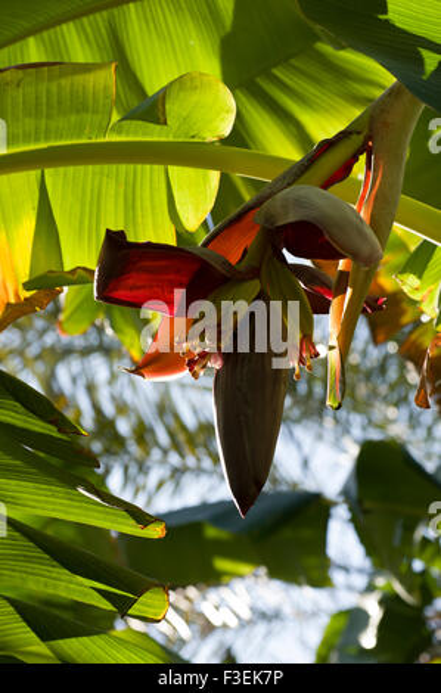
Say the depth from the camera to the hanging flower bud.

110.9 cm

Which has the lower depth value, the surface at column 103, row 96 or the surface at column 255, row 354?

the surface at column 255, row 354

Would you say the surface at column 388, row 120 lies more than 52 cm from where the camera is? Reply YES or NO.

YES

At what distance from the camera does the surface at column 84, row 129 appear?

162.8 cm

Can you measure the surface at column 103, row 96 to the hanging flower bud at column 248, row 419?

62.2 cm

